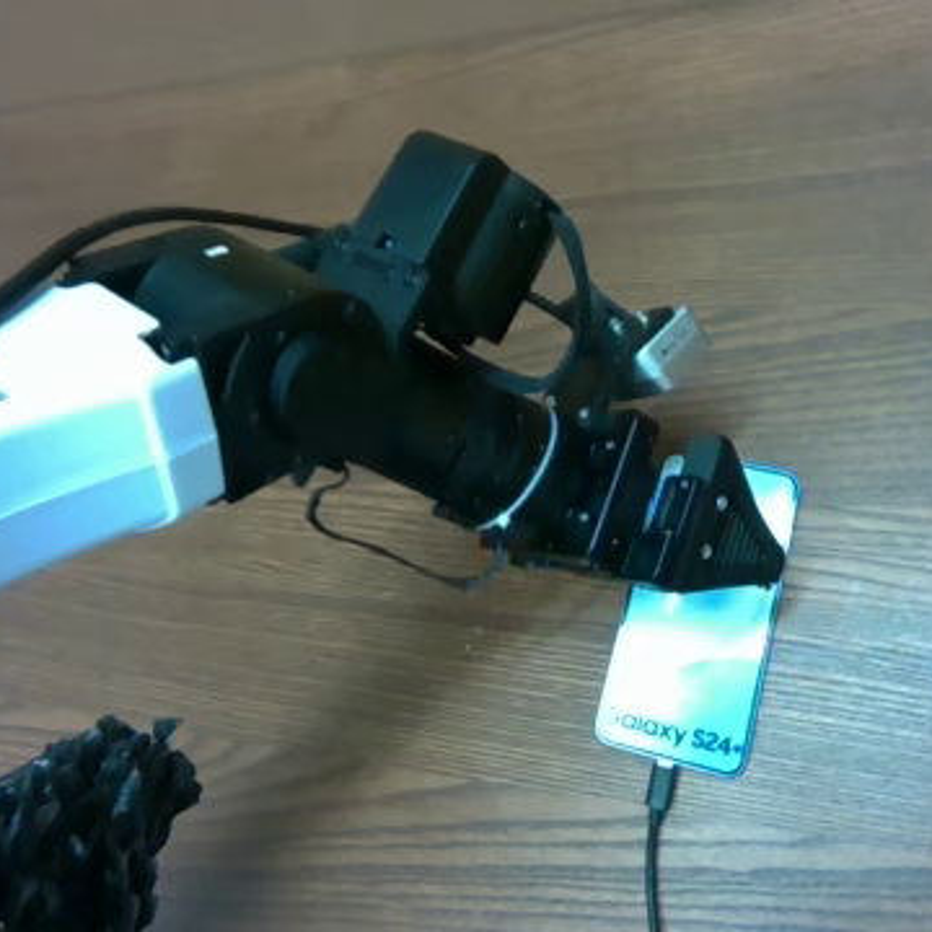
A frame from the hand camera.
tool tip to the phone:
0.353 m.
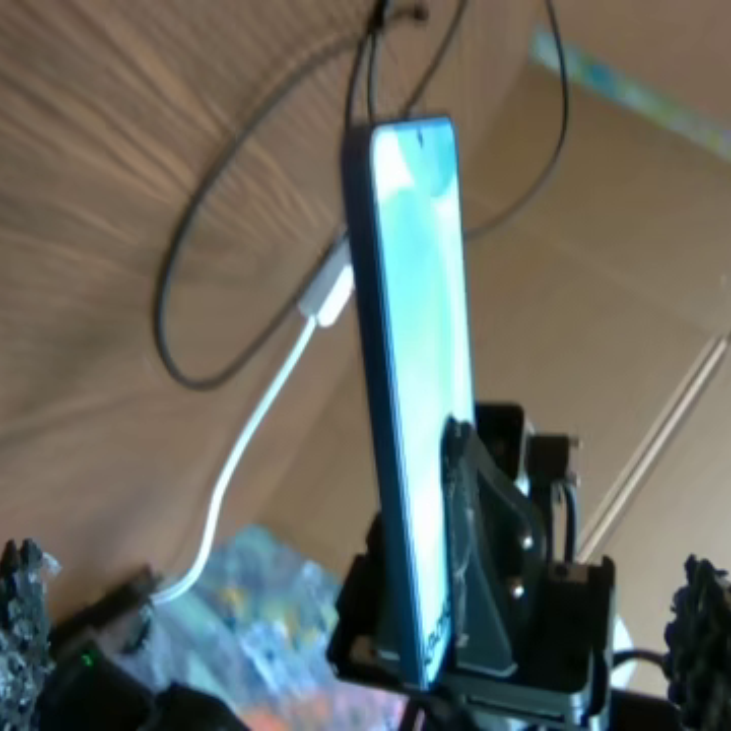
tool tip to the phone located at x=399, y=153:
0.107 m.
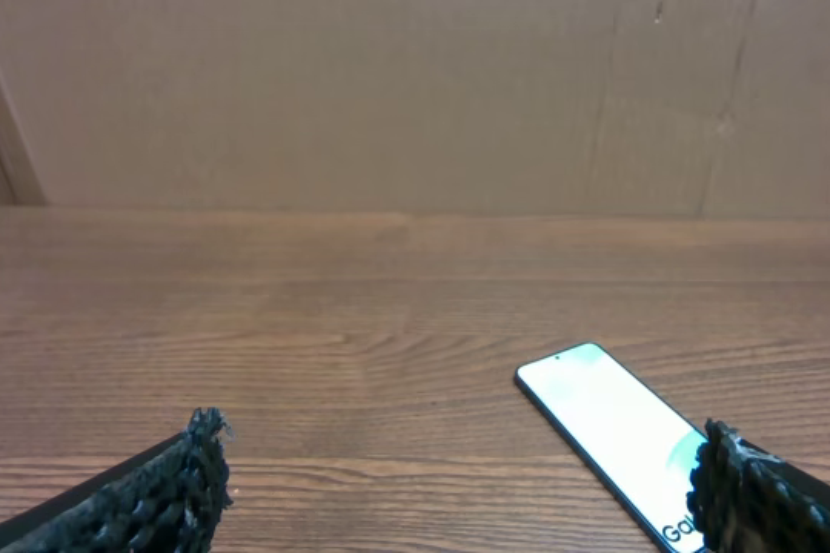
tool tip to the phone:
0.242 m.
